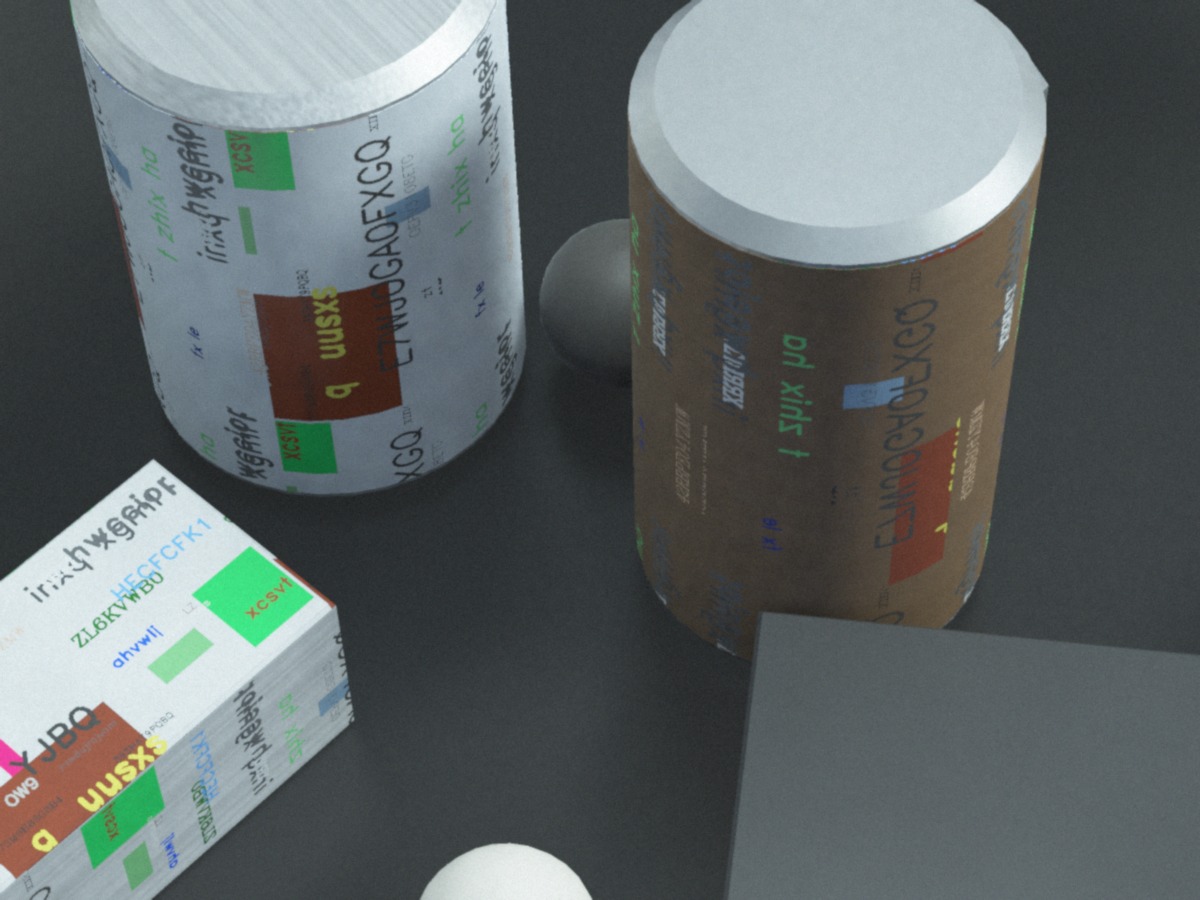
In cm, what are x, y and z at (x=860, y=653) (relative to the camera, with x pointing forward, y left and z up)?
(52.2, -4.5, -3.5)

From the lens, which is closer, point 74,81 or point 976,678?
point 976,678

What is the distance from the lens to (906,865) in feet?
1.631

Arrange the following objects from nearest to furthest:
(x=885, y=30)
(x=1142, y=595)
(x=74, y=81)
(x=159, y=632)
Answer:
(x=885, y=30)
(x=159, y=632)
(x=1142, y=595)
(x=74, y=81)

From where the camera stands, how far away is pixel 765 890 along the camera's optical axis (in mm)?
495

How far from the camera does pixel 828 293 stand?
18.13 inches

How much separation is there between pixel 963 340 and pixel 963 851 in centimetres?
8.6

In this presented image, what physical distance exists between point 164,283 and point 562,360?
8.4 centimetres

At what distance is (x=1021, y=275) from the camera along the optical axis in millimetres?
489

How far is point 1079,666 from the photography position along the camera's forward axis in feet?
1.706

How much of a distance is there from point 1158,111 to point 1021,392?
83 millimetres

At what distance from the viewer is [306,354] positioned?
1.764 feet

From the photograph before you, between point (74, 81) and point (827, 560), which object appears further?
point (74, 81)

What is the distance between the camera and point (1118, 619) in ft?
1.827

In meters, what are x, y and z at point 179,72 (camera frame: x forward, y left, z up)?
(0.493, 0.069, 0.062)

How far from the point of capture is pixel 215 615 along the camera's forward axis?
51.4 cm

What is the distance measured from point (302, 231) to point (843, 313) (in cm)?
10.1

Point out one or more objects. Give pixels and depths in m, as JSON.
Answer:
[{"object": "can", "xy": [316, 226], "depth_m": 0.511}]
